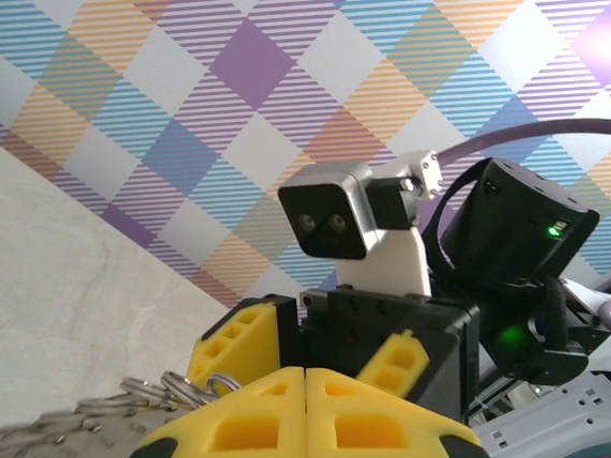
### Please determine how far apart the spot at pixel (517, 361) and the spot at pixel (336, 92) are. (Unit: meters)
0.450 meters

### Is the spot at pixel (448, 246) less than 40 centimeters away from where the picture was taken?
Yes

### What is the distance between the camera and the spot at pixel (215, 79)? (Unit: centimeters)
59.5 centimeters

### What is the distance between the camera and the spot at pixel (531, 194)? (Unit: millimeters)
213 millimeters

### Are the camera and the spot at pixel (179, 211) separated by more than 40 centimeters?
Yes

